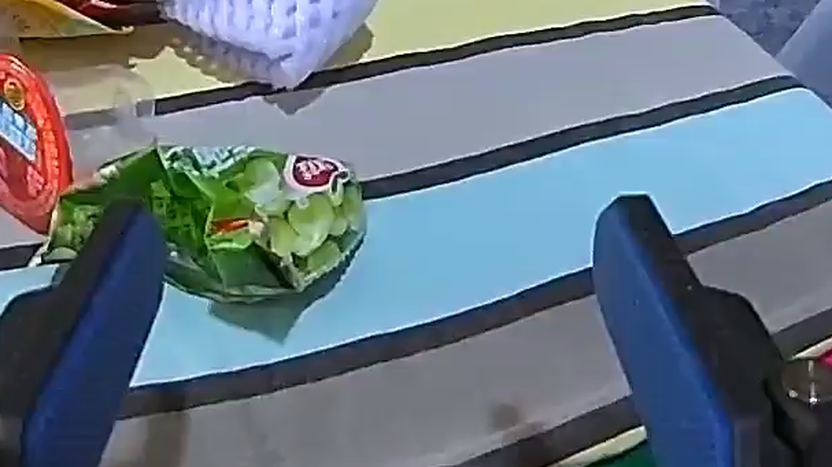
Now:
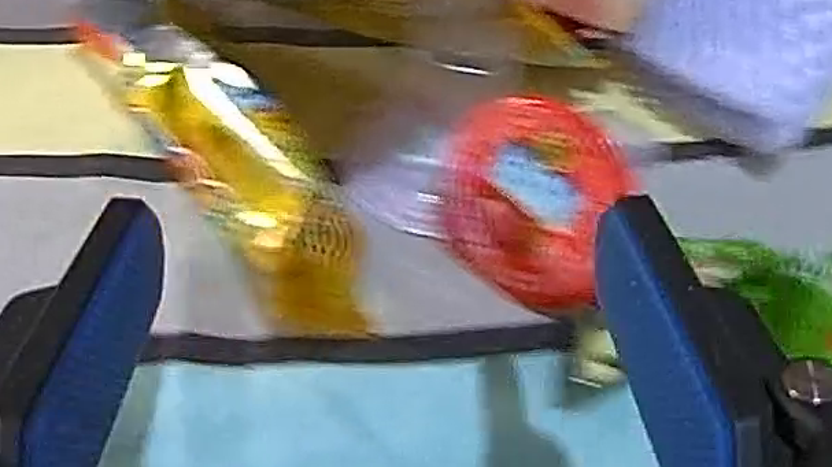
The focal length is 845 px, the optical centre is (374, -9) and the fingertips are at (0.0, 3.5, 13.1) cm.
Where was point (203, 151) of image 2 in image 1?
out of view
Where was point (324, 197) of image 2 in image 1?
out of view
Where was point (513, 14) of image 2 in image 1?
out of view
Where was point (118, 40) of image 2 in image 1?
out of view
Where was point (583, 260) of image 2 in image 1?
[46, 182]
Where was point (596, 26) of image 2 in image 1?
out of view
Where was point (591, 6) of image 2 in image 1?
out of view
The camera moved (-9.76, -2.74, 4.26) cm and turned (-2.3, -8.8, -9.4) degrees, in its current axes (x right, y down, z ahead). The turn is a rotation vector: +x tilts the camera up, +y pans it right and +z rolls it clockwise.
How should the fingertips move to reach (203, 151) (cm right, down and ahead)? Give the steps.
Match in image 1: out of view, so can't triangulate
Depth: about 18.0 cm
Right of the camera = (x - centre x) * depth / focal length = (203 - 374) * 18.0 / 845 = -3.6 cm
Down from the camera = (y - centre y) * depth / focal length = (151 - (-9)) * 18.0 / 845 = 3.4 cm
From the fingertips = (right, down, depth) - fingertips = (-3.6, 3.4, 18.0) - (0.0, 3.5, 13.1) = (-3.6, -0.1, 4.9) cm
Between the fingers? no
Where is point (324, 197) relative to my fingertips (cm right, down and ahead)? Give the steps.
Match in image 1: out of view, so can't triangulate
Depth: about 15.9 cm
Right of the camera = (x - centre x) * depth / focal length = (324 - 374) * 15.9 / 845 = -0.9 cm
Down from the camera = (y - centre y) * depth / focal length = (197 - (-9)) * 15.9 / 845 = 3.9 cm
From the fingertips = (right, down, depth) - fingertips = (-0.9, 3.9, 15.9) - (0.0, 3.5, 13.1) = (-0.9, 0.4, 2.8) cm
Between the fingers? no
